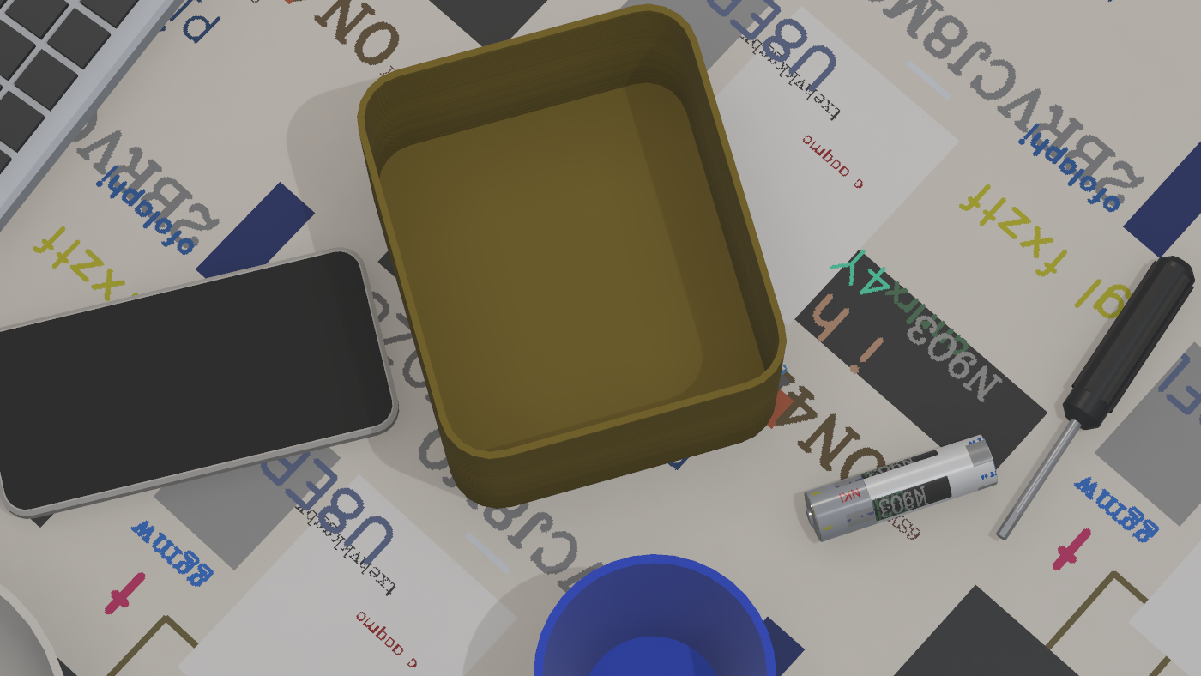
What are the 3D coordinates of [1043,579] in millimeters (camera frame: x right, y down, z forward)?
(154, 84, 1339)

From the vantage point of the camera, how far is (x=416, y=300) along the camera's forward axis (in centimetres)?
136.1

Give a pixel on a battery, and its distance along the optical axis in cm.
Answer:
(901, 488), 132.9 cm

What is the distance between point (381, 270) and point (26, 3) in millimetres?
159

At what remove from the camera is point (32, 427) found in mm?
1345

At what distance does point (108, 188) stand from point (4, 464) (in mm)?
108

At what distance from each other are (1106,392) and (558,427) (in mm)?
191

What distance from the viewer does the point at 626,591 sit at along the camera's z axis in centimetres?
128.4

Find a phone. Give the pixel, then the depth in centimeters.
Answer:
(190, 383), 134.9 centimeters

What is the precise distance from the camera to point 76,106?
4.485ft

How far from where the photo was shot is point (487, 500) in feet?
4.379

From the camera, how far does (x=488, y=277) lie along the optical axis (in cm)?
136.3

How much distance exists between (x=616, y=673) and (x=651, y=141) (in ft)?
0.629

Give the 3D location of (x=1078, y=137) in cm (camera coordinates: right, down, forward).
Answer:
(17.1, -7.2, 137.8)

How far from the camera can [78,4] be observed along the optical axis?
137.6cm

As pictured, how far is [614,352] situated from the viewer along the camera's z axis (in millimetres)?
1356
